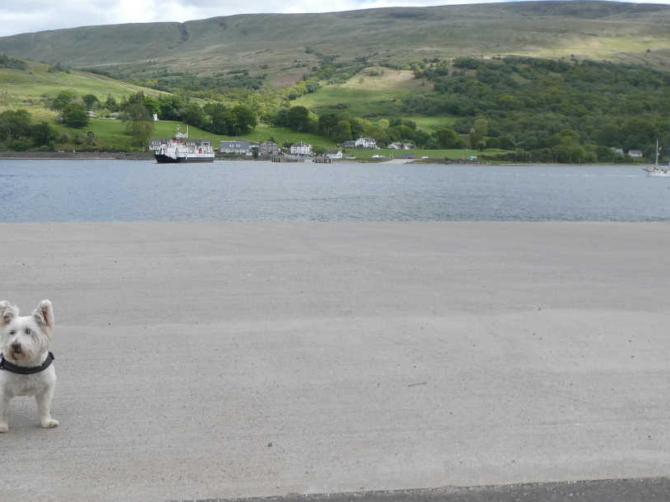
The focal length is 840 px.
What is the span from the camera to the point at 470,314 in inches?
255

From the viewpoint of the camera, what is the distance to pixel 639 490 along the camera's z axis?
3392 mm

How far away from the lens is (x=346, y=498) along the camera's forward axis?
3.25m

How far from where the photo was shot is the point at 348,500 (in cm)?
322

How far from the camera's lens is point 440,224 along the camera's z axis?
45.1 ft

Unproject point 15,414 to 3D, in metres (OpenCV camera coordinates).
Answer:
(-1.58, 0.81, 4.11)

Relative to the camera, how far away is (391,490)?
3.34m

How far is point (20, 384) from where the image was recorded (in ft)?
12.4

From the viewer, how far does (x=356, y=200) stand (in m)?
40.7

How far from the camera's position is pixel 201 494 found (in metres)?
3.25
